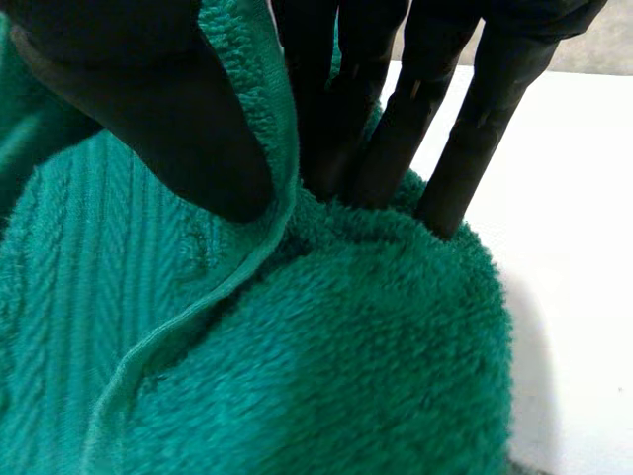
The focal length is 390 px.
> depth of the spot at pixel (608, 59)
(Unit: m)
Depth: 0.509 m.
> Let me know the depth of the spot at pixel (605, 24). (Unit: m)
0.493 m from the camera.
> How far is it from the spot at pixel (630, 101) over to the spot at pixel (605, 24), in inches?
It comes to 6.4 in.
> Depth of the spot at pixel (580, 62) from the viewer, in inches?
The depth is 20.6 in.
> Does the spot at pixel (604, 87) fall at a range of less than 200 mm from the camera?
no
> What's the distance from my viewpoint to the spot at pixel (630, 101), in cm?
Estimated at 40.3 cm.
